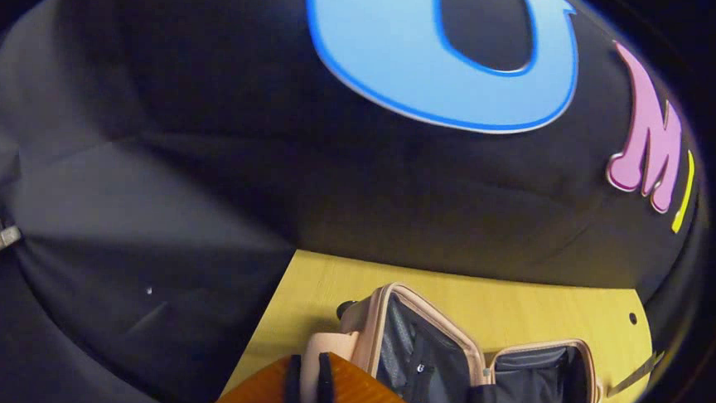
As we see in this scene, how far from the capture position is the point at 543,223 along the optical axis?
1.037 ft

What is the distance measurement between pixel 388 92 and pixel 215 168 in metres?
0.216

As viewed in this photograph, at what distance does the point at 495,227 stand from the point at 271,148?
0.302 m

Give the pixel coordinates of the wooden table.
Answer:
(527, 306)

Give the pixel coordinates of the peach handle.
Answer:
[321, 344]

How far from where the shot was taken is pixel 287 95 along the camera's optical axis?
22.6cm

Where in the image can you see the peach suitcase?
[442, 345]

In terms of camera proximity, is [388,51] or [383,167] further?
[383,167]

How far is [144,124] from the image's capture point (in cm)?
23.1

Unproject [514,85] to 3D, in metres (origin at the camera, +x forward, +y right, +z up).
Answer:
(0.195, 0.150, 0.126)

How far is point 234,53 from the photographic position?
0.189 meters

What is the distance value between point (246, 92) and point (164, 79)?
10.0 centimetres

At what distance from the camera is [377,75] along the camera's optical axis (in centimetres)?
20.1

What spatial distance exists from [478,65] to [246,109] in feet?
0.730

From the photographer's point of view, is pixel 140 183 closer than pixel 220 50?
No

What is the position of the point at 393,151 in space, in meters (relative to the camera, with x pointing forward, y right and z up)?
(0.269, 0.037, 0.058)

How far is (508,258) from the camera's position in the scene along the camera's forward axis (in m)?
0.372

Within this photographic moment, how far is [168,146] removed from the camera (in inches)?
10.04

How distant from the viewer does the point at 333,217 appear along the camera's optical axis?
0.343 m

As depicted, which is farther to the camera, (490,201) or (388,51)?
(490,201)
